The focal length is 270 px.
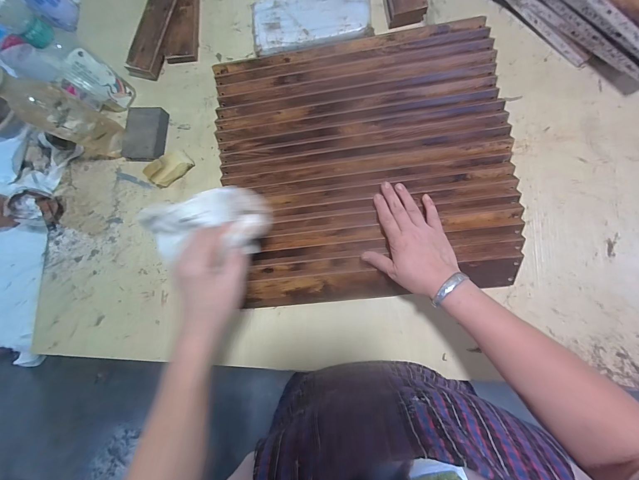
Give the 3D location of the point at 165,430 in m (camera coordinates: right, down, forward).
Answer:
(-0.156, 0.192, 0.271)

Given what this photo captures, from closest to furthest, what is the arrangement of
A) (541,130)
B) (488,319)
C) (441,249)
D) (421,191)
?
(488,319) → (441,249) → (421,191) → (541,130)

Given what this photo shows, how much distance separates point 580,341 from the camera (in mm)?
411

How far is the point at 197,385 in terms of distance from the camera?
279mm

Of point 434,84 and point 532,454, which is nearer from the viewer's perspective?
point 532,454

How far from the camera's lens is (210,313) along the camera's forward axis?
0.286 meters

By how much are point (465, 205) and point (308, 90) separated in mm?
317

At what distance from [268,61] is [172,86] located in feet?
0.724

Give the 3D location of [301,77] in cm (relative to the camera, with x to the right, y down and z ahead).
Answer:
(-3.2, -27.7, 46.0)

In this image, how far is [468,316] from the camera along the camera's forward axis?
12.81 inches

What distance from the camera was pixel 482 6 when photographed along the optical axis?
496 millimetres

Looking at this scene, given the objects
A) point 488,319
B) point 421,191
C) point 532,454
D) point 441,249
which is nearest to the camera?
point 532,454

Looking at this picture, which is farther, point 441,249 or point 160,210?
point 441,249

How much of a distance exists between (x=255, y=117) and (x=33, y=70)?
0.580 metres

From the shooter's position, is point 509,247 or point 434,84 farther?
point 434,84

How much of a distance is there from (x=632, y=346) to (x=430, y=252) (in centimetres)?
35.3

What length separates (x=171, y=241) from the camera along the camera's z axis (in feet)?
1.230

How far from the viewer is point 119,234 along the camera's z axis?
1.696 feet

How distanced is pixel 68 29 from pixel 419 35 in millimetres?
744

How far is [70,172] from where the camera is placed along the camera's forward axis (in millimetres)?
542

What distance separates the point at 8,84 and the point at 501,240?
714 mm

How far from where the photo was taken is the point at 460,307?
1.092 ft

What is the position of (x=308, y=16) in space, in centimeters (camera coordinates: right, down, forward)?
(-2.0, -38.6, 46.5)
